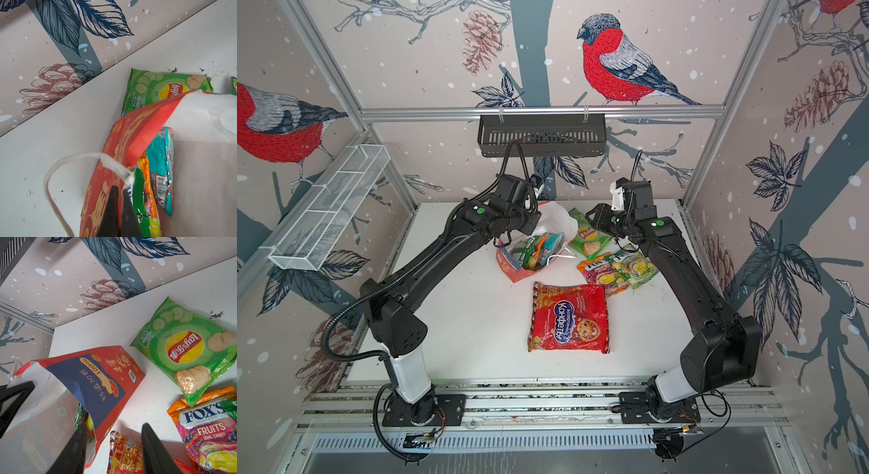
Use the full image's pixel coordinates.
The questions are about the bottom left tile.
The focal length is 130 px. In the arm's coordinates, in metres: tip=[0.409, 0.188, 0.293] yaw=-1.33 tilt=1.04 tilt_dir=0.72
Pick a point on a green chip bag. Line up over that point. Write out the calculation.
Green chip bag: pixel (189, 345)
Going straight down, the gripper lands at: (185, 418)
Error right in the image: about 0.038 m
Error up in the image: about 0.140 m
Image right, in the arm's axes = (cos(yaw), sin(yaw)) = (cos(-1.33), sin(-1.33)) = (0.238, -0.971)
Image up, in the arm's axes = (-sin(yaw), cos(yaw)) = (0.971, 0.238)
Move = error right * image right + error up * image up = 0.038 * (0.238, -0.971) + 0.140 * (0.971, 0.238) = (0.145, -0.004) m
Goal = tip + move = (0.409, 0.188) + (0.145, -0.004) = (0.554, 0.184) m
Length of the move = sqrt(0.145^2 + (-0.004)^2) = 0.145 m
Lined up already (within 0.02 m)? 0.145 >= 0.02, so no
